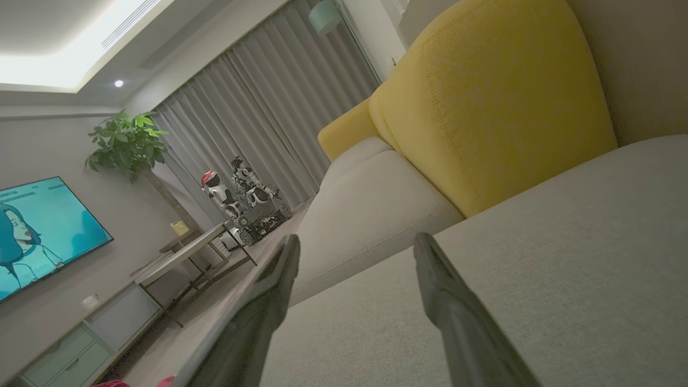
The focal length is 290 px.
| nearest to cam (the point at [453, 328]|the point at [243, 238]) | point at [453, 328] |
| the point at [55, 224] depth from viewpoint (m) | 2.282 |
| the point at [670, 178] camera range (m) | 0.284 |
| the point at [572, 139] or the point at [271, 35] in front | point at [572, 139] |
